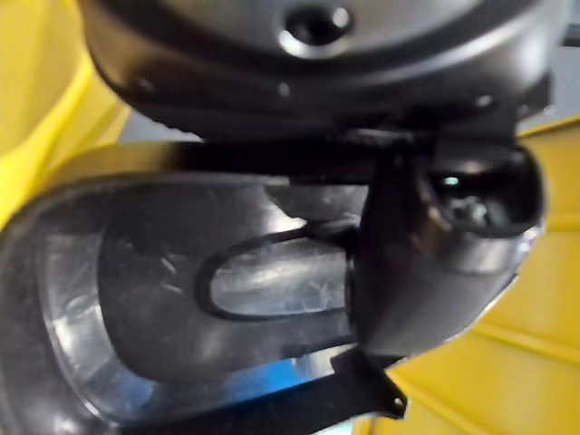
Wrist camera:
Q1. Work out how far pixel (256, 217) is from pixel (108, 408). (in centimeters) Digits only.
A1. 9.0

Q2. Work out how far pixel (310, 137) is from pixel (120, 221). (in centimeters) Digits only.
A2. 6.0

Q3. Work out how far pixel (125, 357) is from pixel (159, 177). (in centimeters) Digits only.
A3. 7.8

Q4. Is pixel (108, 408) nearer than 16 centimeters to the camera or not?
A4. Yep.

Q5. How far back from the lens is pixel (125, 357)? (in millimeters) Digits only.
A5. 101

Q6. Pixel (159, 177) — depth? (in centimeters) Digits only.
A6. 6.1

